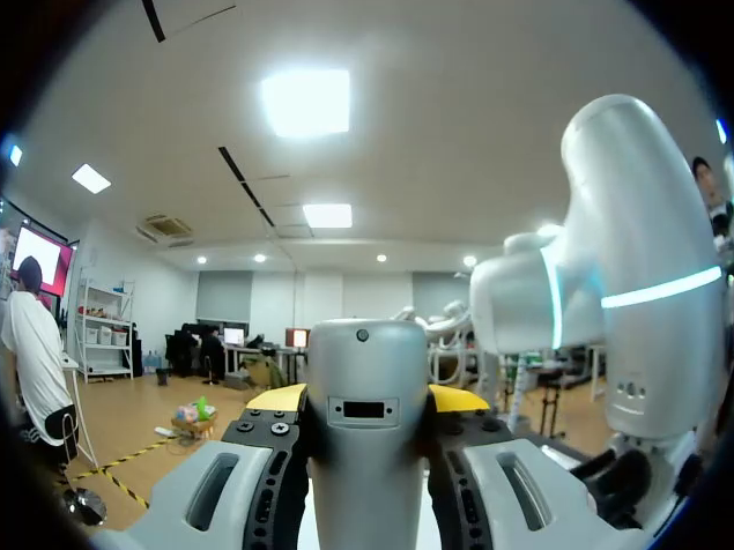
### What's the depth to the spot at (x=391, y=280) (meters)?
approximately 4.914 meters

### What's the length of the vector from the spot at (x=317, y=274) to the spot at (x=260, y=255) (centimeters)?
approximately 121.2 centimeters

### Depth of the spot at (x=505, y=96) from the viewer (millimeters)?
approximately 1211 millimeters

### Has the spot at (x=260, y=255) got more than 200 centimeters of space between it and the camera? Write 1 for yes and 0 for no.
1

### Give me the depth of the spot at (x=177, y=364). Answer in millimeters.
approximately 3645 millimeters

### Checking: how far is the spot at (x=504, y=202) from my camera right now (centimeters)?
approximately 266.0 centimeters

